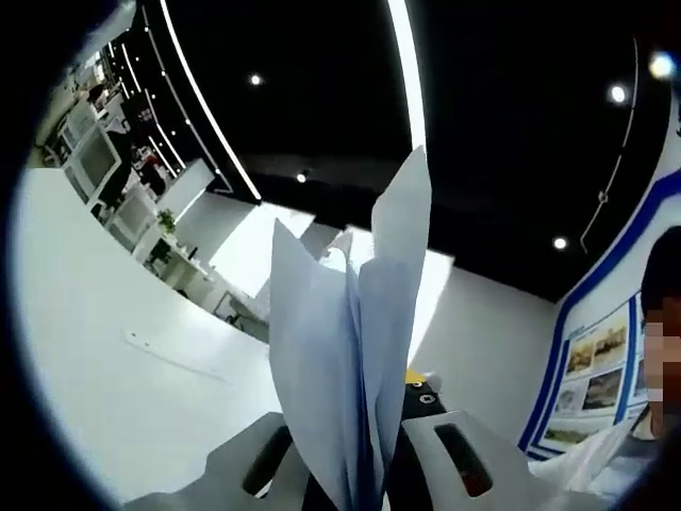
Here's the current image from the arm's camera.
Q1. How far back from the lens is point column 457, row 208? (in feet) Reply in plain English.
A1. Point column 457, row 208 sits about 8.0 ft away.

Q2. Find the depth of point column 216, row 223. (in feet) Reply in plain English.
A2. It's roughly 15.3 ft from the lens.

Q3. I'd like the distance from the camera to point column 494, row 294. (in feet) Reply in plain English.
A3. 7.9 ft from the camera.

